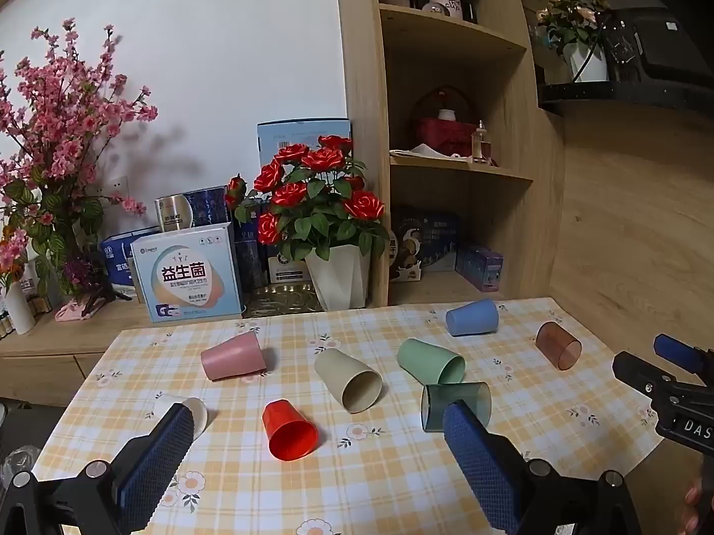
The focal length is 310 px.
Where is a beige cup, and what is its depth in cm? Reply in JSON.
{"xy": [339, 376], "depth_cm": 43.7}
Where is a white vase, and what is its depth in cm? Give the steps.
Pixel: (339, 279)
Endpoints: (313, 283), (368, 273)
Apparent span = √((368 - 313)² + (283 - 273)²) = 56 px
Actual span ≈ 13.5 cm
Distance = focal length × actual span / apparent span = 310 × 13.5 / 56 = 74.7 cm
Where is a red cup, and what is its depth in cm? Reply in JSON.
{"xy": [292, 436], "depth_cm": 39.9}
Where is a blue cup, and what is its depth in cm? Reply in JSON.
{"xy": [476, 317], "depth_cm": 57.1}
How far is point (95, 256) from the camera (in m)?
0.862
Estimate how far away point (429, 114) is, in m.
0.755
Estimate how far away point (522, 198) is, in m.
0.660
